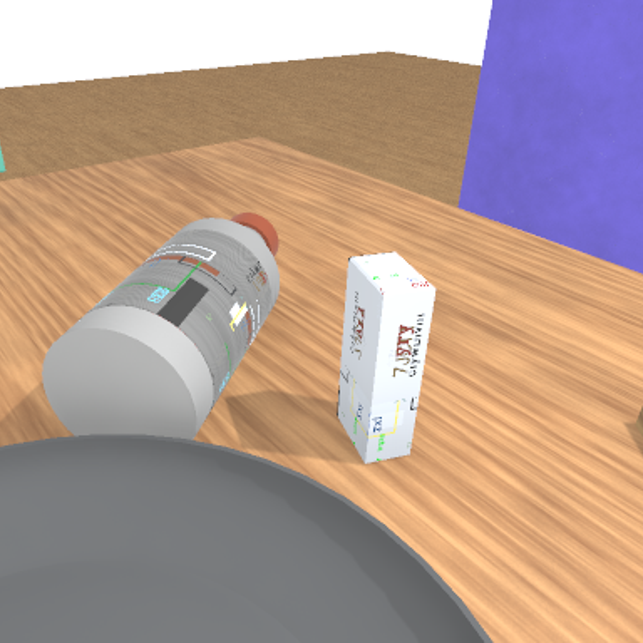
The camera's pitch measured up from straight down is 60 deg.
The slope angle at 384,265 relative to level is 0 deg.
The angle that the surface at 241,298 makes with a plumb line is 28 deg.
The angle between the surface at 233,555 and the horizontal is 22 deg.
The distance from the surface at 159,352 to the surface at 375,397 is 0.071 m.
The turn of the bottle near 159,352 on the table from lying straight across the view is 78 deg.
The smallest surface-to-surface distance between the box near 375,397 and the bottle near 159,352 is 0.038 m.
